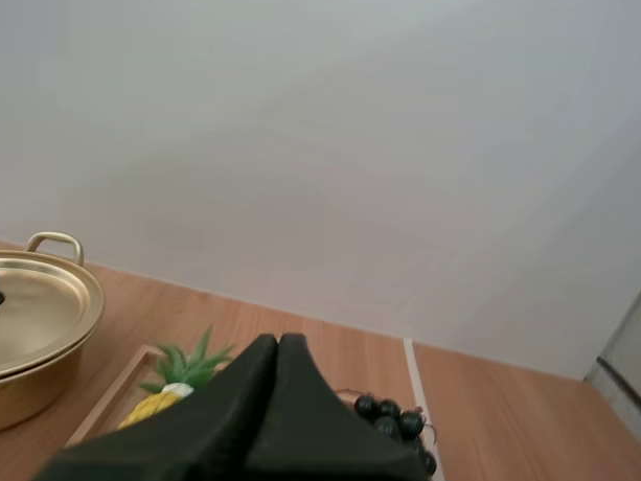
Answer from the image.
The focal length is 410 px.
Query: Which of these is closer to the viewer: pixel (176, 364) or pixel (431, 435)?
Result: pixel (176, 364)
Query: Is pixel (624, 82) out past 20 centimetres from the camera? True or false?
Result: true
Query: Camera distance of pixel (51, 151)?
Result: 47.6 centimetres
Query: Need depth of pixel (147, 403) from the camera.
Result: 28.6 centimetres
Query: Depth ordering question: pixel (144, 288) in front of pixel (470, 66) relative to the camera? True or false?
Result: false
